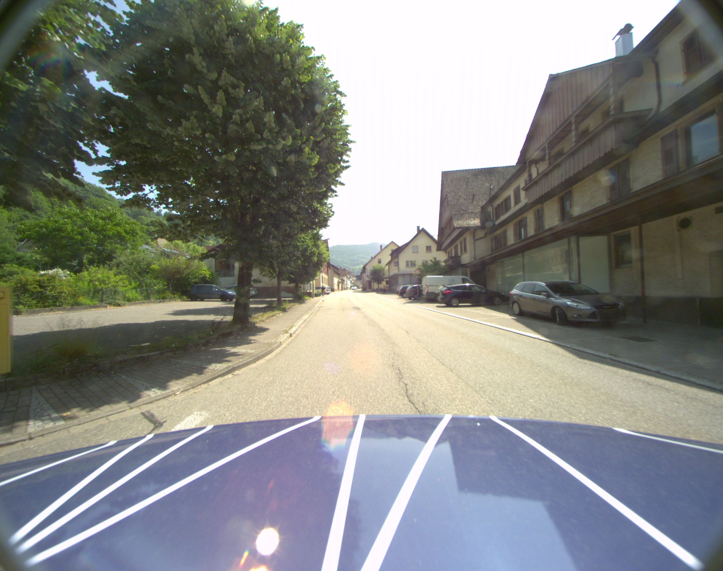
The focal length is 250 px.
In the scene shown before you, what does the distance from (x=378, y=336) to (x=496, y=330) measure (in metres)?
4.19

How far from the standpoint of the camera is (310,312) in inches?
615

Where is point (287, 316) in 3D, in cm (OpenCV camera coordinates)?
(-404, 151, 1359)

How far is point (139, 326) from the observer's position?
369 inches

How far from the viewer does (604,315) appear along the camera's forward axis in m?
7.72

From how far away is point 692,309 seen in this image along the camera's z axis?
7.31m

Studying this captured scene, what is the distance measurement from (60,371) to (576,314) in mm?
12072

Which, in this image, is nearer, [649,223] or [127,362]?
[127,362]

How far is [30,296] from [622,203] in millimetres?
22959

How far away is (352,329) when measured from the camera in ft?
32.0

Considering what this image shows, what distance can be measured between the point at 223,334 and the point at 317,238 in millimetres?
10670

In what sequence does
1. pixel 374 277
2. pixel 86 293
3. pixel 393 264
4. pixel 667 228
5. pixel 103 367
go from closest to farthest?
pixel 103 367
pixel 667 228
pixel 86 293
pixel 393 264
pixel 374 277

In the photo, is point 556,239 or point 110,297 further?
point 110,297

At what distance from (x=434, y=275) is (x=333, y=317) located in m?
13.5

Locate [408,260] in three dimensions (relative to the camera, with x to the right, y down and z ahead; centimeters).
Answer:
(855, -530, 4795)

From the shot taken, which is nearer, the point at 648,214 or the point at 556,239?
the point at 648,214

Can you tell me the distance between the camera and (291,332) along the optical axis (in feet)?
29.2

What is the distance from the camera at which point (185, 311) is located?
14.6 meters

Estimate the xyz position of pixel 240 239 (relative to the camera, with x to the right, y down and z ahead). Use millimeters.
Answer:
(-3608, -1452, 7499)

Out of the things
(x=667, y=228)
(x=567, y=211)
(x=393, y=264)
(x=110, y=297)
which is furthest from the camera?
(x=393, y=264)

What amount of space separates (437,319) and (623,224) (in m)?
7.22

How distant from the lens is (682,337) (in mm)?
6562

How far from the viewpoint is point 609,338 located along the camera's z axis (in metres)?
6.95
